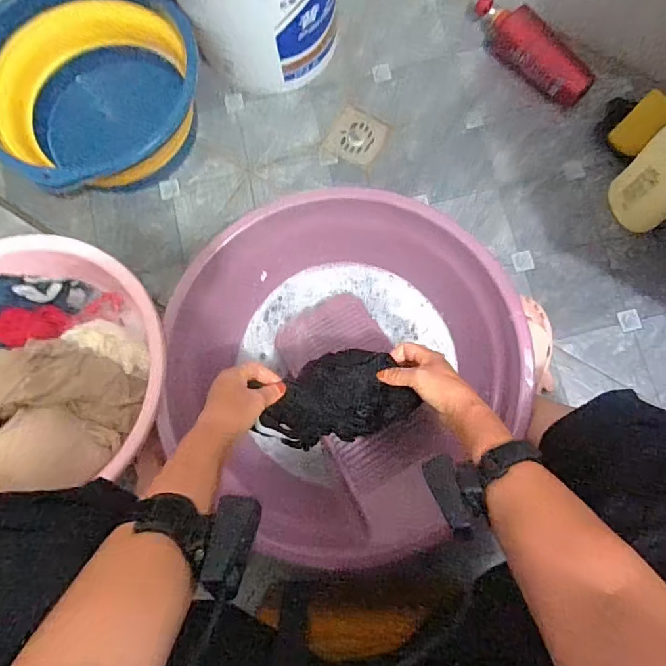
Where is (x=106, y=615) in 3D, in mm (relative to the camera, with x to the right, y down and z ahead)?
(-138, 173, 312)

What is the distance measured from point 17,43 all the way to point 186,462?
816 millimetres

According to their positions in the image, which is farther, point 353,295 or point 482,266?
point 353,295

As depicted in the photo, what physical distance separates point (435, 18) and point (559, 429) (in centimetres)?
83.7

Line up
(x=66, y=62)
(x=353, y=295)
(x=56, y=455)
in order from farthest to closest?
(x=66, y=62) > (x=353, y=295) > (x=56, y=455)

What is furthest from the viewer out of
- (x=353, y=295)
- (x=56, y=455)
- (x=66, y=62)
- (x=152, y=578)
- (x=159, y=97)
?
(x=159, y=97)

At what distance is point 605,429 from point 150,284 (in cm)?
71.1

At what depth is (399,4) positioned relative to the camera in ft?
3.035

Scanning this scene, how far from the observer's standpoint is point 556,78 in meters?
0.811

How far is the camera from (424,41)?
0.902m

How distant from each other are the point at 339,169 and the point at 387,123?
0.431ft

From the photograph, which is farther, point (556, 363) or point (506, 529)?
point (556, 363)

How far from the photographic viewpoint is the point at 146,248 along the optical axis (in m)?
0.838

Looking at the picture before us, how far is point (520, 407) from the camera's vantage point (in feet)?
1.946

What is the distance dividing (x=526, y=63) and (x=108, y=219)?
803 millimetres

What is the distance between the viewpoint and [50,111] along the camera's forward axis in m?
0.875

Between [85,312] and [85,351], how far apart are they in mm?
105

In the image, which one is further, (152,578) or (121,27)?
(121,27)

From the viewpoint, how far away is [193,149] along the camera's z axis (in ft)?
2.894

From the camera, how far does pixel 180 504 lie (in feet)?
1.278

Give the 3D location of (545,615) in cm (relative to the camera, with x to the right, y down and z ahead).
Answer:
(14.6, 19.1, 32.6)

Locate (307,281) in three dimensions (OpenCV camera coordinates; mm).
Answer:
(-40, -88, 786)

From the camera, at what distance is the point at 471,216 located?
2.689 ft
